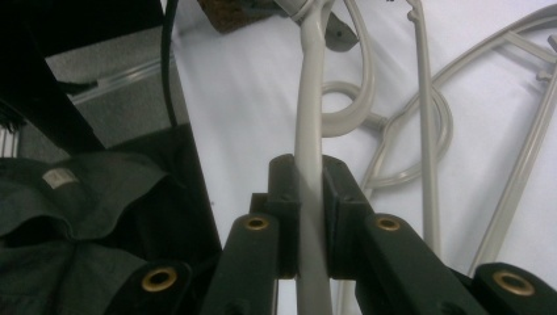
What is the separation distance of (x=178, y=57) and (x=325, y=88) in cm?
18.5

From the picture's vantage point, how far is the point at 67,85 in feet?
3.982

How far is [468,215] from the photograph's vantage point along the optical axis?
0.214m

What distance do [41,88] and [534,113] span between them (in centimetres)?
55.9

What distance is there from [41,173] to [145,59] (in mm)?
1109

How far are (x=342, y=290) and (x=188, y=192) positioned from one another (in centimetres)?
20.9

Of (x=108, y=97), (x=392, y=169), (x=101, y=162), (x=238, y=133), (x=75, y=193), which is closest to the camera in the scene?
(x=392, y=169)

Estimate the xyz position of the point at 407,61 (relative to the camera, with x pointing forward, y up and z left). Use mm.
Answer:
(296, 100, -135)

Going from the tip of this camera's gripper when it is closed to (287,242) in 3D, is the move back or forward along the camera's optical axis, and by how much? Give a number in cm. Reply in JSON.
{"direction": "back", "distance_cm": 3.6}

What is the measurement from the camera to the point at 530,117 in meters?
0.247

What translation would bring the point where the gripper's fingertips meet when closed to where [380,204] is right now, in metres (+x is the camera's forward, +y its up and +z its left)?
(0.115, -0.031, -0.073)

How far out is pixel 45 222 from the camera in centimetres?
27.7

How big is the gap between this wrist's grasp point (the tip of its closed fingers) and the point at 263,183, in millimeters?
139

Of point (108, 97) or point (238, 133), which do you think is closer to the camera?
point (238, 133)

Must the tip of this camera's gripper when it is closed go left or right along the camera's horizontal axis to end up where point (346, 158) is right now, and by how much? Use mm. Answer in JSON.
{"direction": "right", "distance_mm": 51}

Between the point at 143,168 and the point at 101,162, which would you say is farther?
the point at 101,162

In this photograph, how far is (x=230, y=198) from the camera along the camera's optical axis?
0.246 metres

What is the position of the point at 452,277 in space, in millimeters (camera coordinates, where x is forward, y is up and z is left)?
(51, -22, -31)

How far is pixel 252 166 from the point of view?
259 millimetres

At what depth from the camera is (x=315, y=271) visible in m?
0.079

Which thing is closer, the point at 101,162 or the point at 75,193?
the point at 75,193

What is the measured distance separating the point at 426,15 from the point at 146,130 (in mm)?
1021

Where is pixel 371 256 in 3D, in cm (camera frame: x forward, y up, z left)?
(6.3, -2.2, -2.0)

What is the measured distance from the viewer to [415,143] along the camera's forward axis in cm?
24.9

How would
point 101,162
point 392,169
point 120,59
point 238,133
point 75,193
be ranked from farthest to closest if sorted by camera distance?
point 120,59 → point 101,162 → point 75,193 → point 238,133 → point 392,169

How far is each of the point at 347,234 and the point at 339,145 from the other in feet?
0.623

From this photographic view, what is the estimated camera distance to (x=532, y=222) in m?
0.206
